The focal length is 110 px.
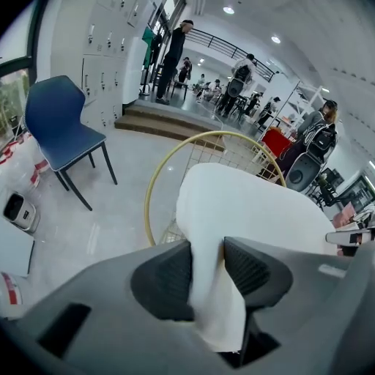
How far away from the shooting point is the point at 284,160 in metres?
0.958

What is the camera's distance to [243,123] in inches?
109.15

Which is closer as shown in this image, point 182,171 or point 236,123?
point 182,171

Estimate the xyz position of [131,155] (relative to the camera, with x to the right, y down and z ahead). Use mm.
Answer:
(-622, -345, 1160)

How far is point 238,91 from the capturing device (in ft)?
6.314

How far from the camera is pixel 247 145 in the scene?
226.6 centimetres

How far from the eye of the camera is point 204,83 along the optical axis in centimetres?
322.2

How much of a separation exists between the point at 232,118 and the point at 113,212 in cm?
336.0

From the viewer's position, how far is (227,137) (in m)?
2.172

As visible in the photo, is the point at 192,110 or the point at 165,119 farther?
the point at 192,110

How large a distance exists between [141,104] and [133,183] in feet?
5.434

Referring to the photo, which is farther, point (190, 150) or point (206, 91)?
point (206, 91)

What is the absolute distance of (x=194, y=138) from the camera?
332mm

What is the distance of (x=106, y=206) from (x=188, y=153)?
1.109m

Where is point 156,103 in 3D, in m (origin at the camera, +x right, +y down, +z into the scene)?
(-0.601, -1.485, 1.704)

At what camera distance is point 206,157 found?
60.30 inches

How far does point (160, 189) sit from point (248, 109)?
622.3 cm

